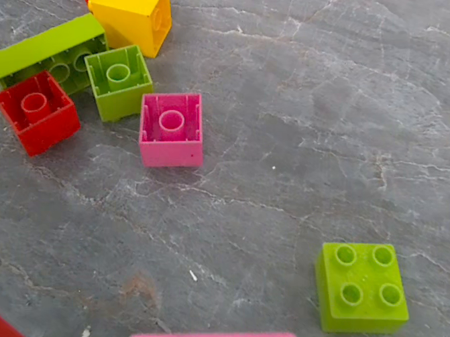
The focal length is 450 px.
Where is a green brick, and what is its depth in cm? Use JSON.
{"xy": [359, 278], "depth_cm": 19.2}
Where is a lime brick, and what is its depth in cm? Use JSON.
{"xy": [118, 68], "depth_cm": 25.3}
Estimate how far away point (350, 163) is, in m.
0.247
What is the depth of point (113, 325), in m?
0.200
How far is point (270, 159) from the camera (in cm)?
24.8
